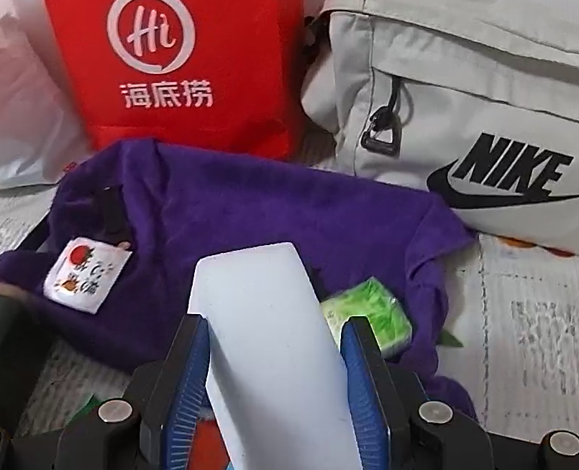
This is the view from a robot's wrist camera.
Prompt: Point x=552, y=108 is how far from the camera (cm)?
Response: 28.4 cm.

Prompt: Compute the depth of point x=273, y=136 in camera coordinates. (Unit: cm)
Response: 40.6 cm.

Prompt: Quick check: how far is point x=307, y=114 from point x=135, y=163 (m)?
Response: 0.175 m.

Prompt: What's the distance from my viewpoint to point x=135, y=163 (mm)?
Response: 415 mm.

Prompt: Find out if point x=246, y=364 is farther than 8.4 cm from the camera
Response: Yes.

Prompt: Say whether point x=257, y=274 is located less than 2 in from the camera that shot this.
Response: No.

